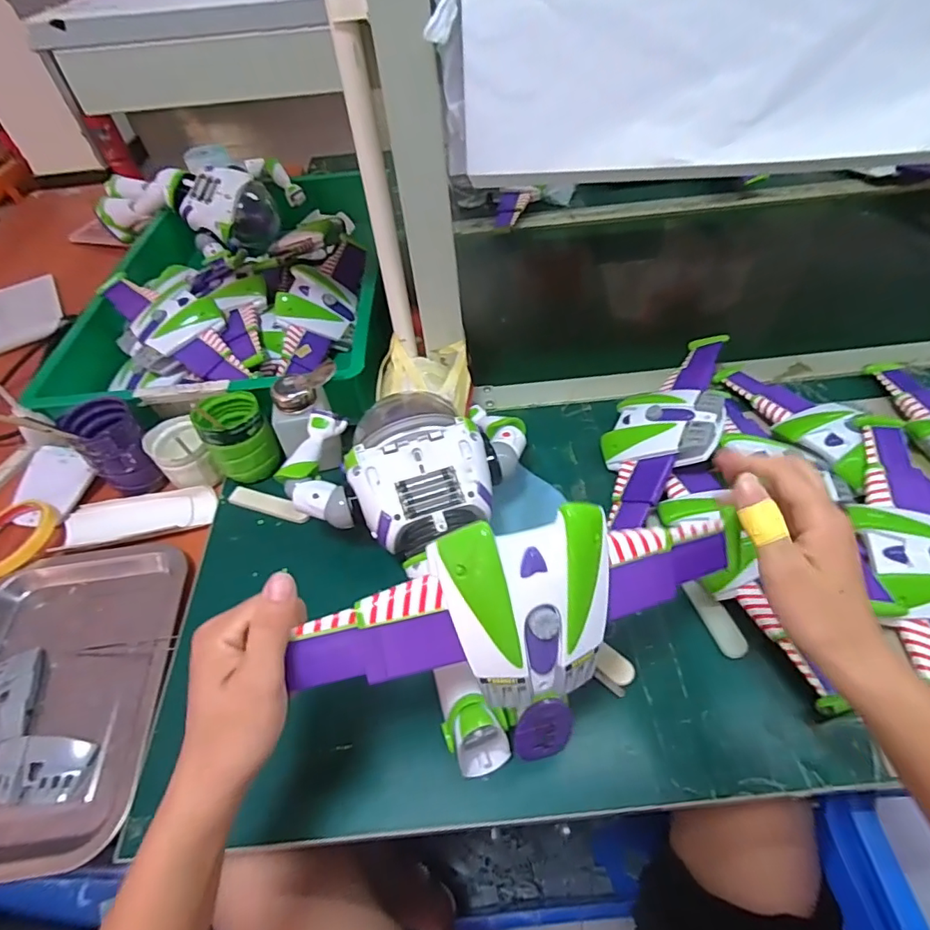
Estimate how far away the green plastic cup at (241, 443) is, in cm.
53.2
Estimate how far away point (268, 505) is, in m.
0.517
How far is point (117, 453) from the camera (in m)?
0.505
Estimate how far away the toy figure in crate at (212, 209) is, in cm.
84.6
